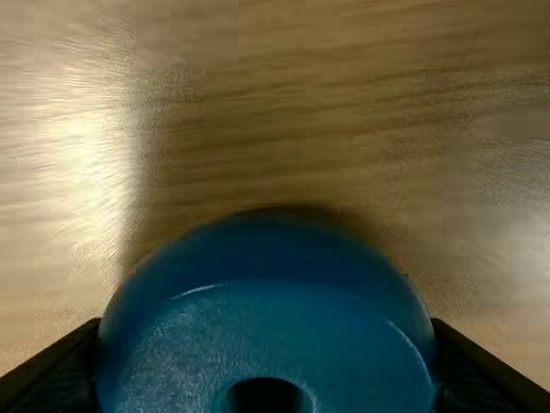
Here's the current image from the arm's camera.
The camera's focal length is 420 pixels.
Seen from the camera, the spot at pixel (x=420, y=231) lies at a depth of 3.7 in.
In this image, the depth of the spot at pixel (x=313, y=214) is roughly 3.6 in.
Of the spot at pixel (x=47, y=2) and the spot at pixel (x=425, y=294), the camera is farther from the spot at pixel (x=425, y=294).
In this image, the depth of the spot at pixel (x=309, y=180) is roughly 3.4 in.
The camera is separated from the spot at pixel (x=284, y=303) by 2.7 in.
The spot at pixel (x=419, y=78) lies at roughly 3.0 in from the camera.
